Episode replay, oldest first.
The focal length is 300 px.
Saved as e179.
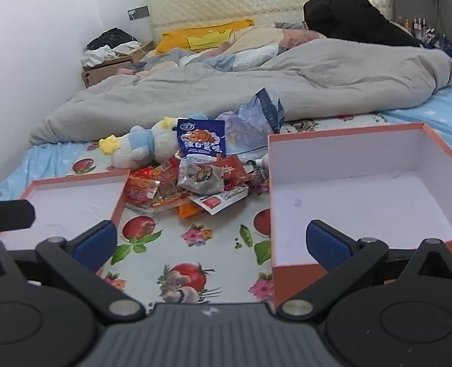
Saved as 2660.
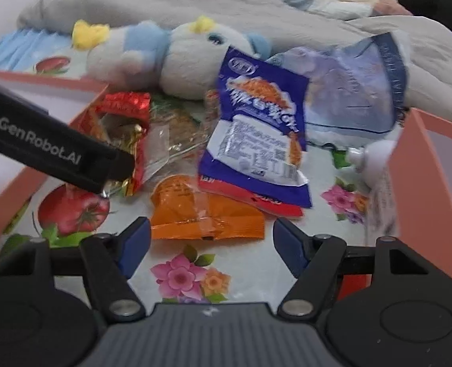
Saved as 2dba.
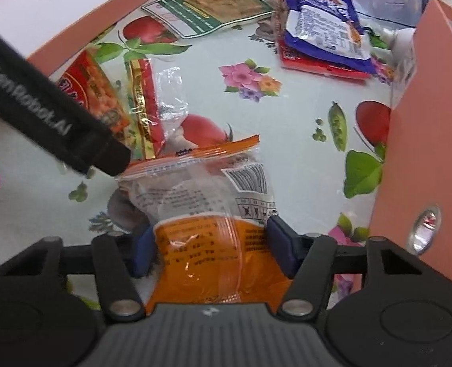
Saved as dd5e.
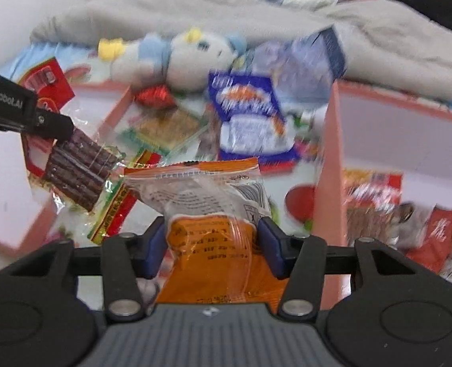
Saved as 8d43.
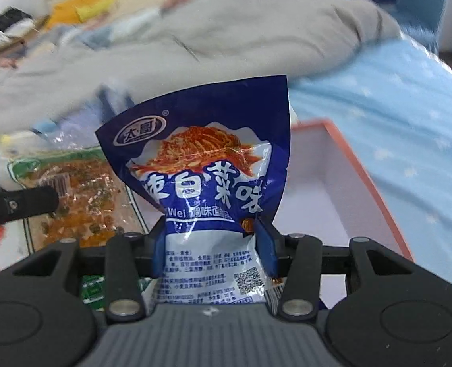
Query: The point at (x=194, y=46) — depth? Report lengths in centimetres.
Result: 70.6
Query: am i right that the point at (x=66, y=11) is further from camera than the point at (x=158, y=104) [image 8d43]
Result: Yep.
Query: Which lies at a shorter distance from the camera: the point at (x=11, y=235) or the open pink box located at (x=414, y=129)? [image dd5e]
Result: point at (x=11, y=235)
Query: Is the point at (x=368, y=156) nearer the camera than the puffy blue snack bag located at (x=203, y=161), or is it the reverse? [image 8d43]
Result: puffy blue snack bag located at (x=203, y=161)
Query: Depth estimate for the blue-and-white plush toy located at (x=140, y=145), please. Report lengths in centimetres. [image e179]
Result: 67.7
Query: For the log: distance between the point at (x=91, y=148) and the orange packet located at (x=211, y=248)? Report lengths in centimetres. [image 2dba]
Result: 6.4
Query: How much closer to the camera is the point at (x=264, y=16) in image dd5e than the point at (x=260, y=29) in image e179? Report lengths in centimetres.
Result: 58.1
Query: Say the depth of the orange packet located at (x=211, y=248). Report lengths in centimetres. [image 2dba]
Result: 12.4
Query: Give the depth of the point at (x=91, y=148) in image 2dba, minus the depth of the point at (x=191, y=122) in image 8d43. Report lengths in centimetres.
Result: -4.6
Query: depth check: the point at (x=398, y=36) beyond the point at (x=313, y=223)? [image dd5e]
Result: Yep.
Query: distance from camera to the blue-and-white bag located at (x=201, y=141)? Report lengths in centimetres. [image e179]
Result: 67.5
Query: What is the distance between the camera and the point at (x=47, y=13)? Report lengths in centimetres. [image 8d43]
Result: 153.9
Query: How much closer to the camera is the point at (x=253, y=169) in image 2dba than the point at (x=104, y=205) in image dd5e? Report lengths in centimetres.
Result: 5.7
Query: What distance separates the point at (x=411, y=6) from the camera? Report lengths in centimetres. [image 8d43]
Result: 121.7
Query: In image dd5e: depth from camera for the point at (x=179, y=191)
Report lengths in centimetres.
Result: 13.9
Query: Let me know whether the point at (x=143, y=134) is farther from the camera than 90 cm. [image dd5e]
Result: Nope.
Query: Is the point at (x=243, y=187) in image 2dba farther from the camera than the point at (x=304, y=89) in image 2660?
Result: Nope.
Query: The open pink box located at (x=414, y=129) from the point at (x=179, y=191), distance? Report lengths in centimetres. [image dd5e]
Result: 37.2
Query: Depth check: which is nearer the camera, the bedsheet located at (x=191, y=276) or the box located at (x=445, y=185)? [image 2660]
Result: box
